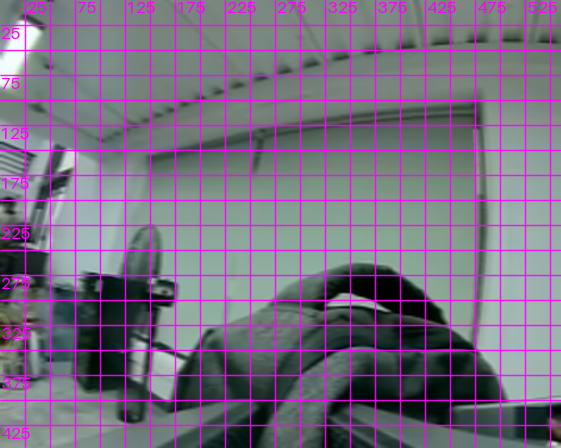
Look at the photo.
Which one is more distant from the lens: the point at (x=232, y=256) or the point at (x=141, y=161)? point at (x=141, y=161)
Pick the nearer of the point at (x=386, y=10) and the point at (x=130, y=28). point at (x=386, y=10)
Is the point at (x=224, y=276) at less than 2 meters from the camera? no
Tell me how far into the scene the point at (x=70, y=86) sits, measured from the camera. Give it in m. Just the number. 2.91
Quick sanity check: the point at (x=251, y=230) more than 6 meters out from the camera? no
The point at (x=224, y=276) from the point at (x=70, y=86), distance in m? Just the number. 3.03
